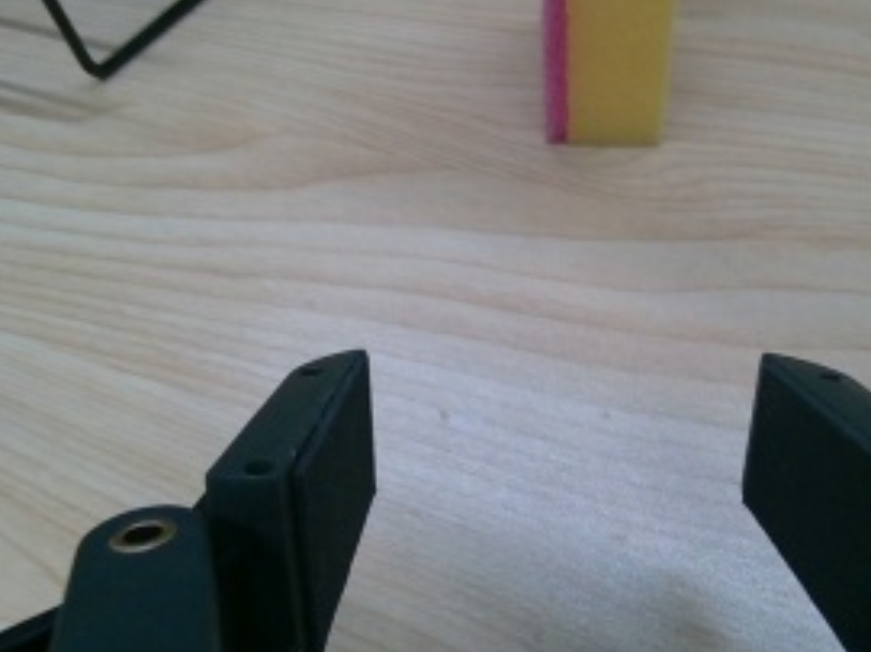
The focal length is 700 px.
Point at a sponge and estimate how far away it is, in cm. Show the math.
Location: (609, 69)
Edges: (544, 70), (666, 70)
Span in pixels = 666 - 544 = 122 px
Physical span ~ 3.0 cm
Depth = focal length * physical span / span in pixels = 700 * 3.0 / 122 = 17.2 cm
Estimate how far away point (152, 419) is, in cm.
15.1
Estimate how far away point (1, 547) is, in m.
0.14
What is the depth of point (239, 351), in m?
0.16
